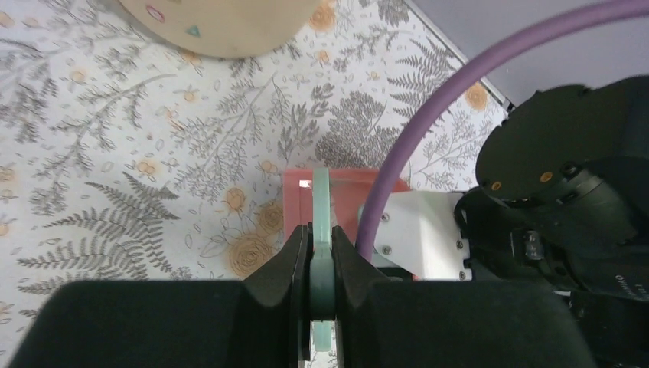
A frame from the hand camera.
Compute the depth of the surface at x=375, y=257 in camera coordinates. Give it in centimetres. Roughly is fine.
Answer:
21 centimetres
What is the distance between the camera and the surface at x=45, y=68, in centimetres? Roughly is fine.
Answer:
27 centimetres
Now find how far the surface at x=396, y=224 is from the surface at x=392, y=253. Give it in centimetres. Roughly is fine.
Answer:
2 centimetres
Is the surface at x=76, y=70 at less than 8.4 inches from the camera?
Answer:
Nope
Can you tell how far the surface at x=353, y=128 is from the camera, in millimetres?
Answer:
372 millimetres
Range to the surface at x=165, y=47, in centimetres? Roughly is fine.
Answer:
31 centimetres
